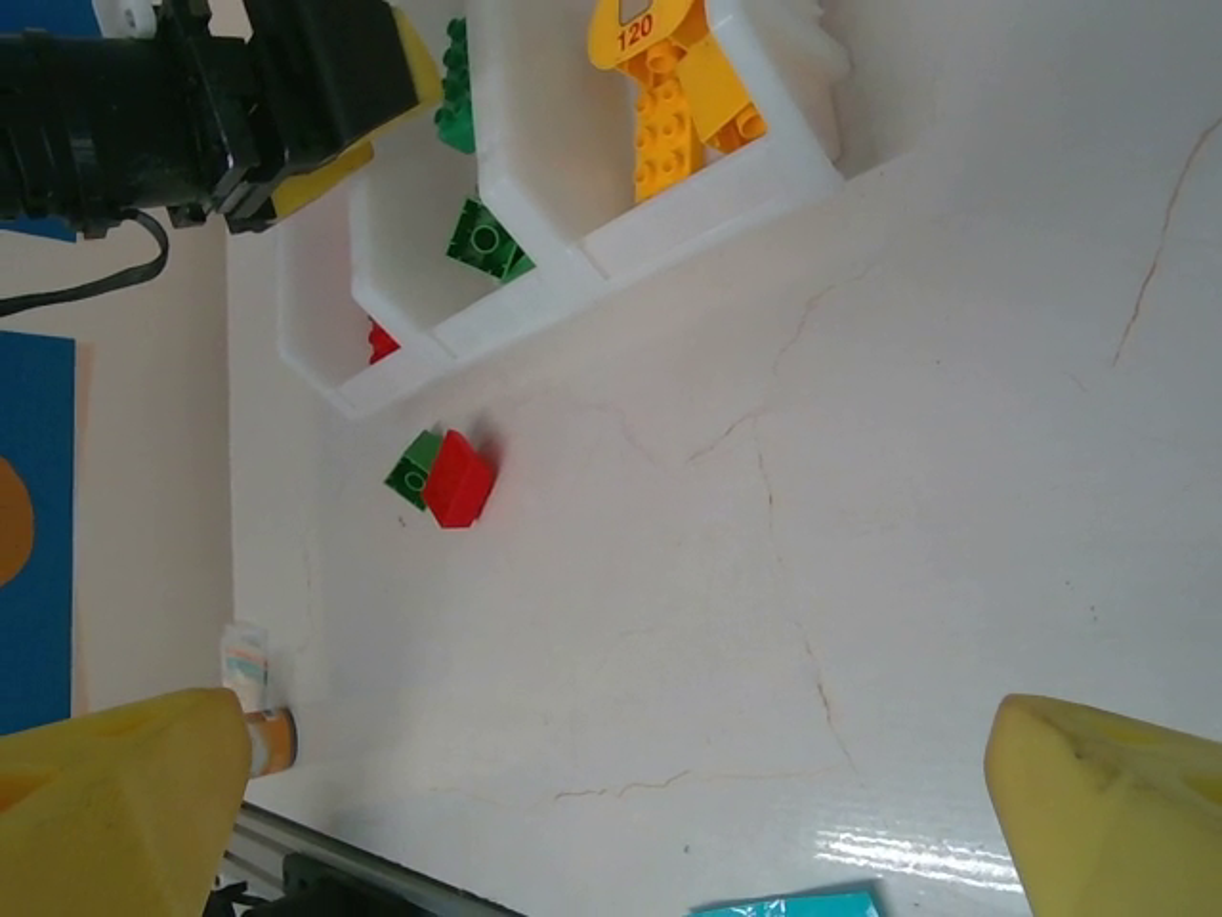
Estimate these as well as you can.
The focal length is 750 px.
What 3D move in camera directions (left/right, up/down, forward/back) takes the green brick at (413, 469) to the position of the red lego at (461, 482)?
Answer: Right: 3.7cm / down: 0.7cm / back: 3.9cm
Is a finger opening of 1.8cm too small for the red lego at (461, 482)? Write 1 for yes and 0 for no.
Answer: 1
